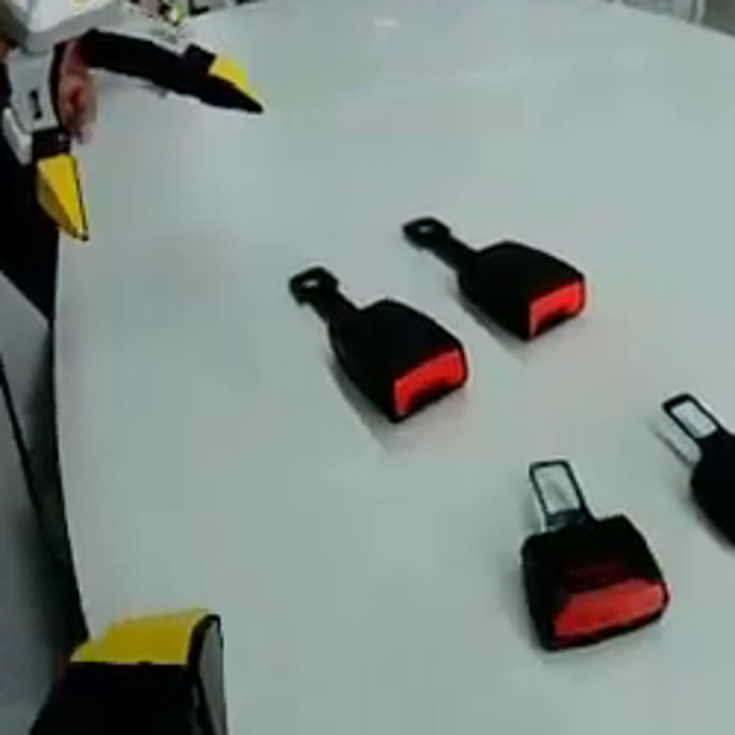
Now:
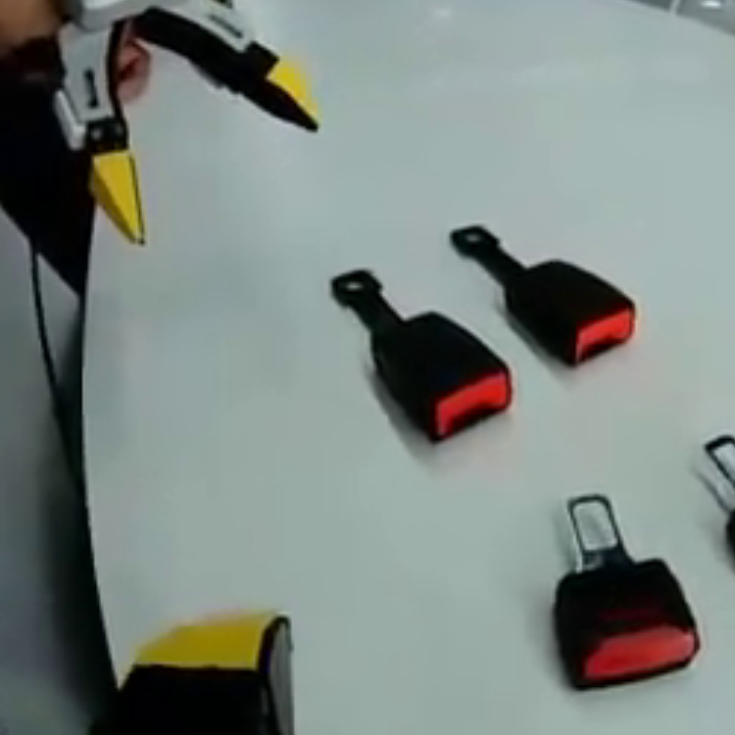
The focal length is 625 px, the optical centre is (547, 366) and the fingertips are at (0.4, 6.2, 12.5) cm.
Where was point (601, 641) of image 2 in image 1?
[570, 599]
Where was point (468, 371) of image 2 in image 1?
[425, 352]
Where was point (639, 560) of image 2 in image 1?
[602, 517]
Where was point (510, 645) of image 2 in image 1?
[479, 610]
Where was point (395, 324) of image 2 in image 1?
[351, 314]
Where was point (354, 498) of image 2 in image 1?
[319, 481]
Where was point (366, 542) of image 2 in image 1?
[332, 523]
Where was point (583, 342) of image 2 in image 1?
[536, 316]
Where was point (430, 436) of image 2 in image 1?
[391, 416]
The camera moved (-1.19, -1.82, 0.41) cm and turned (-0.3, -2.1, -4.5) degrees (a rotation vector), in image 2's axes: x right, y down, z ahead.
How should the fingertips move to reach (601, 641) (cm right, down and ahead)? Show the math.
Match in image 1: (570, 599)
Lens distortion: too large to triangulate
Depth by eye ≈ 22.1 cm
Right of the camera ≈ 2.0 cm
Down from the camera ≈ 10.5 cm
Offset = (right, down, depth) - fingertips = (2.0, 10.5, 22.1) - (0.4, 6.2, 12.5) = (1.6, 4.3, 9.6) cm
Is that point where the fingertips would close? no
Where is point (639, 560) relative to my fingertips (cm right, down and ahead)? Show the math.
Match in image 1: (602, 517)
Lens distortion: too large to triangulate
Depth by eye ≈ 28.2 cm
Right of the camera ≈ 4.3 cm
Down from the camera ≈ 9.1 cm
Offset = (right, down, depth) - fingertips = (4.3, 9.1, 28.2) - (0.4, 6.2, 12.5) = (3.9, 2.9, 15.7) cm
Is that point where the fingertips would close? no
